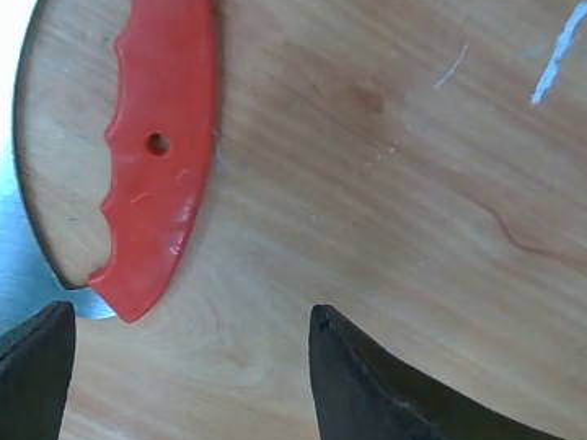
Prompt: If one arm comes in from the left edge of the photo and another from the right, which arm is nearer to the red handle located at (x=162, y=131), left or right?
1. right
2. left
Response: 2

Prompt: Measured horizontally, which side edge of the photo is a longer distance from the red handle: right or left?
1. left
2. right
Response: 2

